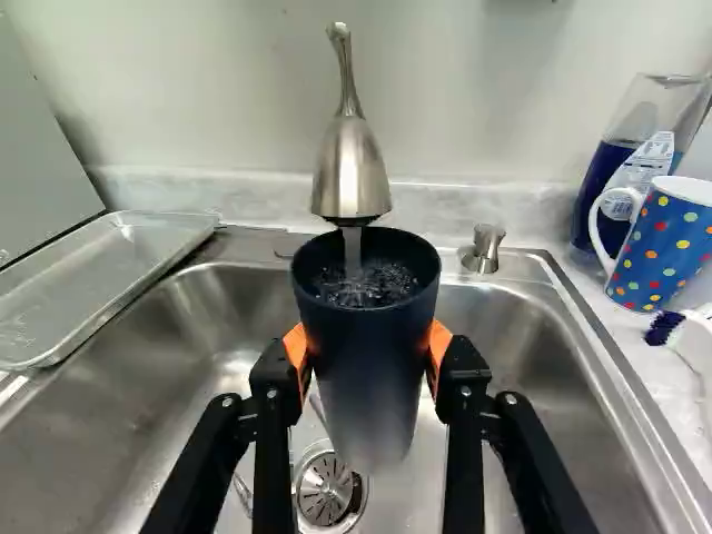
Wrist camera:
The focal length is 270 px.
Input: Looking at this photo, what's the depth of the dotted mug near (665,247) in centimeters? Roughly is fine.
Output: The camera is 27cm from the dotted mug near (665,247).
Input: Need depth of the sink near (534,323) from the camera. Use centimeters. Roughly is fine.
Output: The sink near (534,323) sits about 34cm away.
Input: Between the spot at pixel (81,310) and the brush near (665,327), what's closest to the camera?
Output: That's the brush near (665,327).
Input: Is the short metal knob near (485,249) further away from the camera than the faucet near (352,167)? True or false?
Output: true
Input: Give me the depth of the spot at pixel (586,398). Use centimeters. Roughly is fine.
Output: 25cm from the camera.
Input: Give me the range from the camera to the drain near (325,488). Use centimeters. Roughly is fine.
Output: I'd say 36cm.
